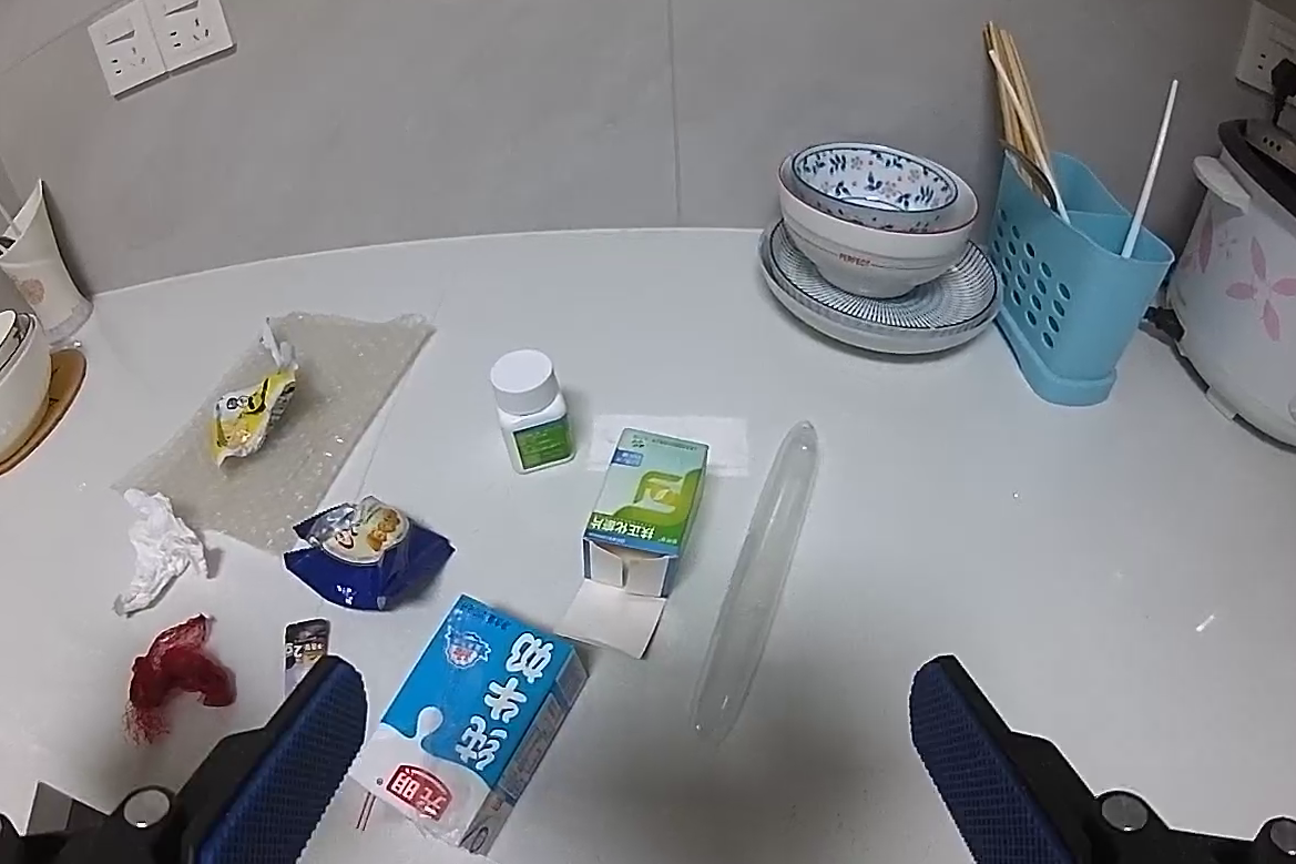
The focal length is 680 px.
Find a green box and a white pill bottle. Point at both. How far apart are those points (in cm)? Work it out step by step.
Green box: at (651, 505), depth ≈ 33.7 cm
White pill bottle: at (531, 410), depth ≈ 37.7 cm
Offset in the image plane ≈ 8.3 cm
Depth offset = 37.7 − 33.7 = 4.0 cm
Total distance = √(offset in the image plane² + depth offset²) = √(8.3² + 4.0²) = 9.2 cm
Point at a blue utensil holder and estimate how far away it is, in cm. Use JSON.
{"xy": [1072, 288], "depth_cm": 37.3}
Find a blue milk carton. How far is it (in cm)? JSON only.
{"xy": [485, 721], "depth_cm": 27.7}
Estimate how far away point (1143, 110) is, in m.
0.409
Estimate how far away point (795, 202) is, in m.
0.432
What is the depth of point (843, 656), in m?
0.328
